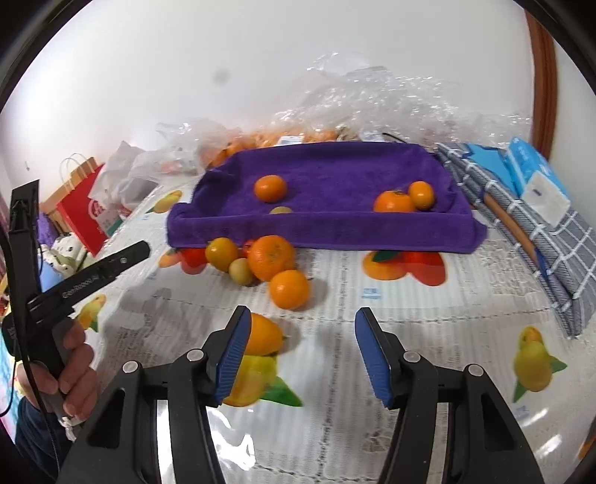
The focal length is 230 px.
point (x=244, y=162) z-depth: 374 mm
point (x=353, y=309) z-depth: 177 mm
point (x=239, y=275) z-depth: 199 mm
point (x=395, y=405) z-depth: 54 mm
